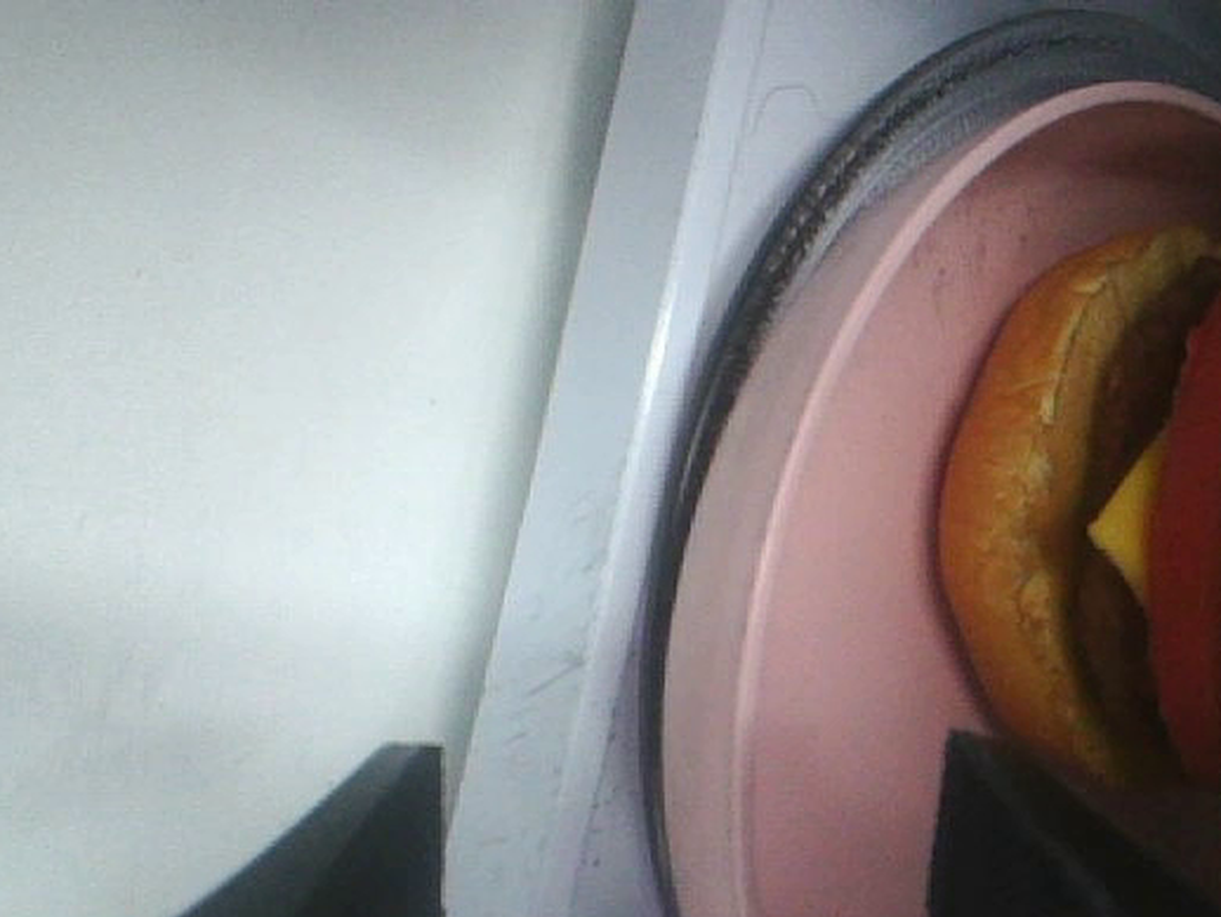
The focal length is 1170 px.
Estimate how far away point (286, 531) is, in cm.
19.7
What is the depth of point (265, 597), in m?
0.196
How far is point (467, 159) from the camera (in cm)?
20.8
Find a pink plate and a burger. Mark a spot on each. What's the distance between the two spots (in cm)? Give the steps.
Pink plate: at (819, 689), depth ≈ 20.1 cm
Burger: at (1191, 531), depth ≈ 17.1 cm
Gap across the image ≈ 5.7 cm
Depth gap = 20.1 - 17.1 = 3.0 cm
Straight-line distance = √(gap across the image² + depth gap²) = √(5.7² + 3.0²) = 6.4 cm
